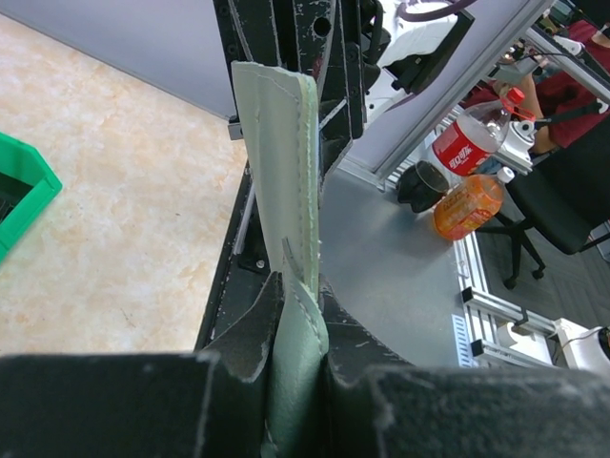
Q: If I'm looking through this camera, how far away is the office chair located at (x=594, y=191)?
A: It's about 2402 mm away.
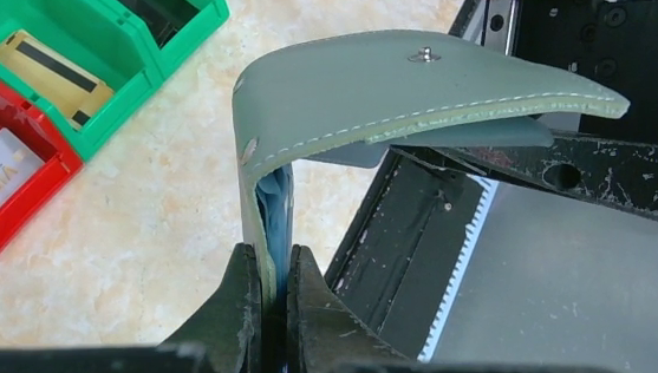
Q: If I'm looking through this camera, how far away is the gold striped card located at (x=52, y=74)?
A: It's about 487 mm away.
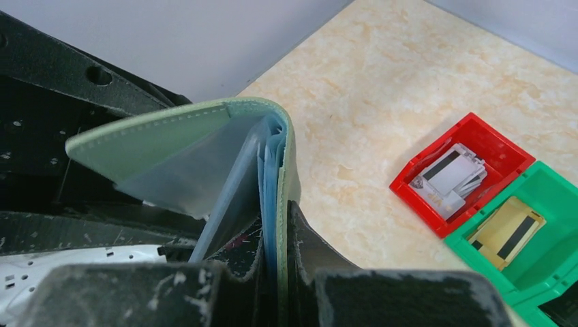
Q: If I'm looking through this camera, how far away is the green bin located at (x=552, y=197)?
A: It's about 449 mm away.
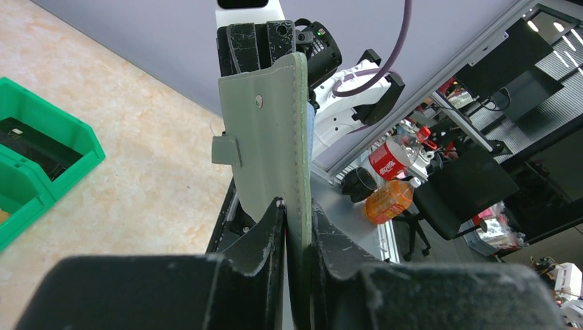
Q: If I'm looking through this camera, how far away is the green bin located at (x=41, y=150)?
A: It's about 489 mm away.
